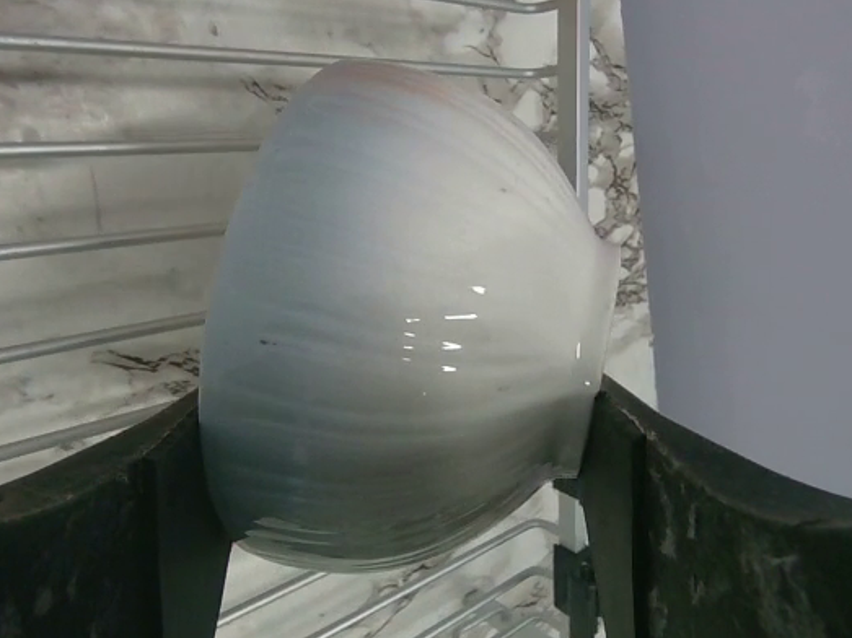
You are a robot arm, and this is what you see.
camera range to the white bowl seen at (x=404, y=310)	4.1 inches
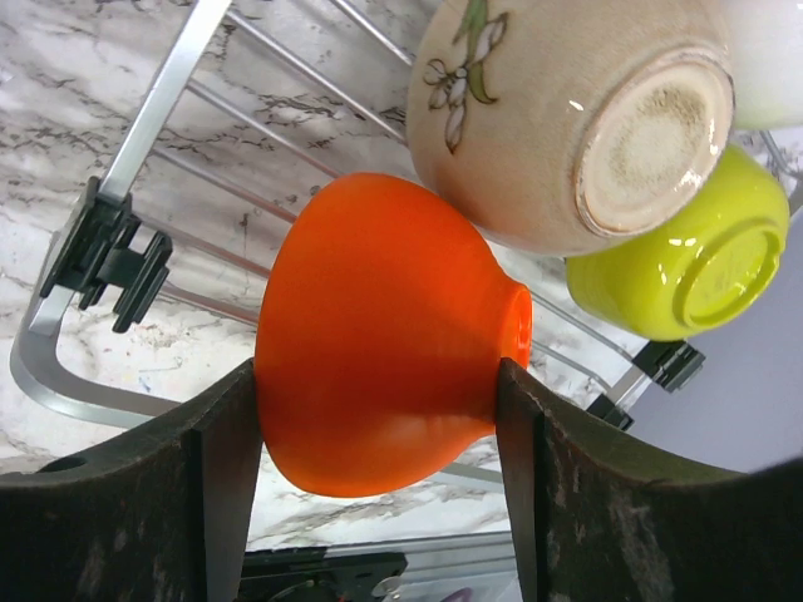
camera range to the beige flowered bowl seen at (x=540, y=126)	5.5 inches
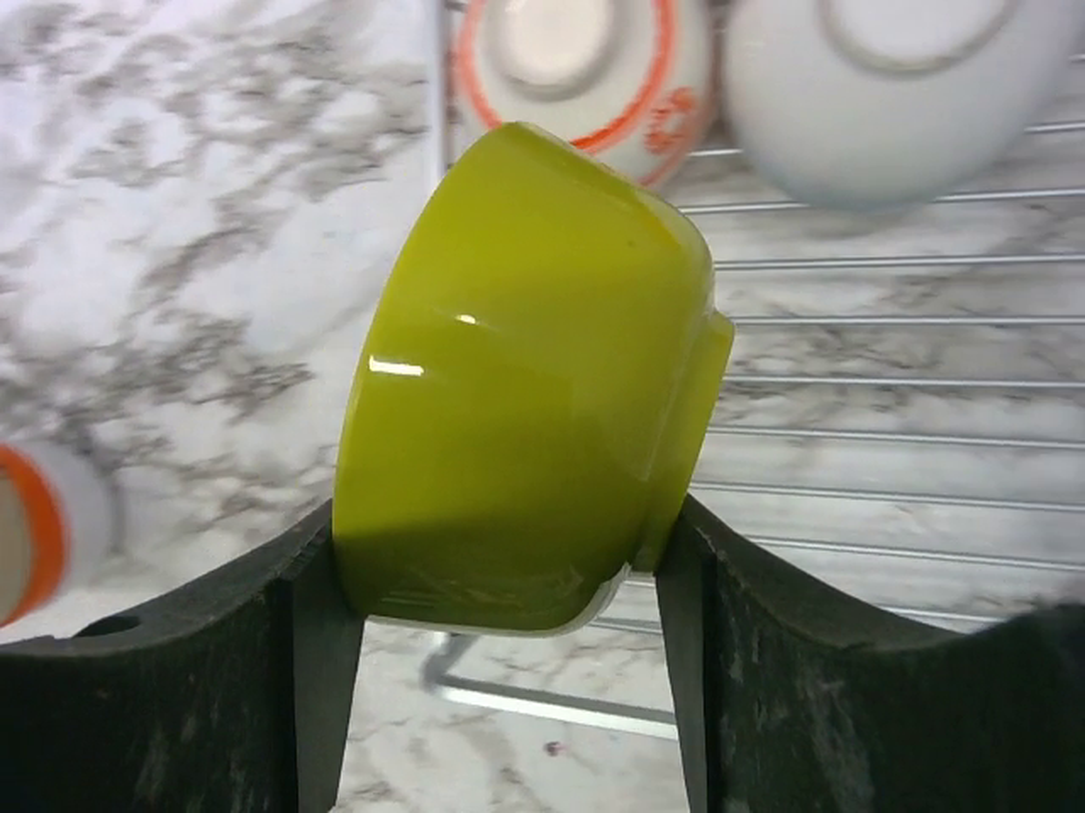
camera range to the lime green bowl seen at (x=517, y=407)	3.9 inches
